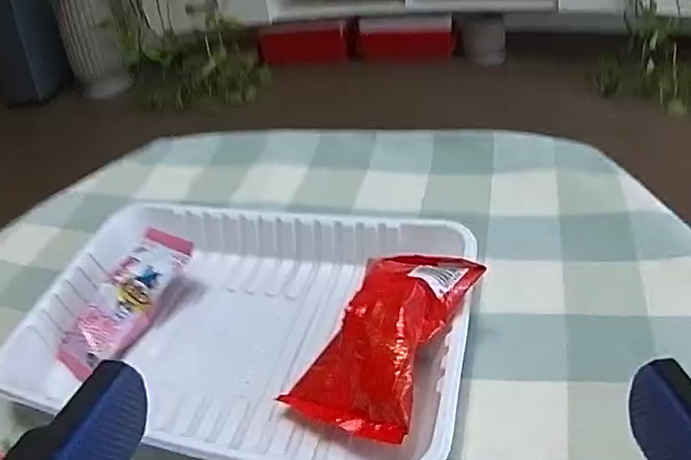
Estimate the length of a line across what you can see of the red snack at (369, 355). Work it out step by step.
Physical span ≈ 9.9 cm
Edges: (337, 425), (417, 256)
Span in the image = sqrt((417 - 337)^2 + (425 - 256)^2) = 187 px
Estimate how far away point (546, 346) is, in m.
0.324
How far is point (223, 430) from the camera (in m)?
0.291
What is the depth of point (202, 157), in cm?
55.0
